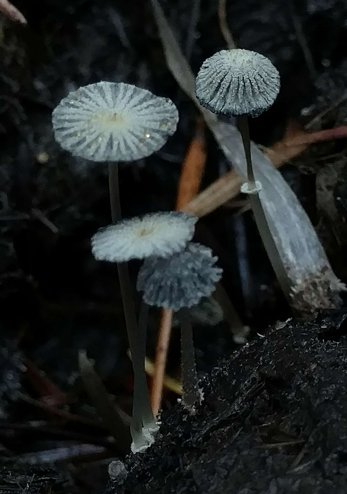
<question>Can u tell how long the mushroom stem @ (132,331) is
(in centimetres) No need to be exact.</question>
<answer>4 centimetres</answer>
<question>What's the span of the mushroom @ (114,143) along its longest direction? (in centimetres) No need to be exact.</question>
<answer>5 centimetres</answer>
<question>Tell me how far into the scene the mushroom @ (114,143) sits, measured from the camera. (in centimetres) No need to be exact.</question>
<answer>12 centimetres</answer>
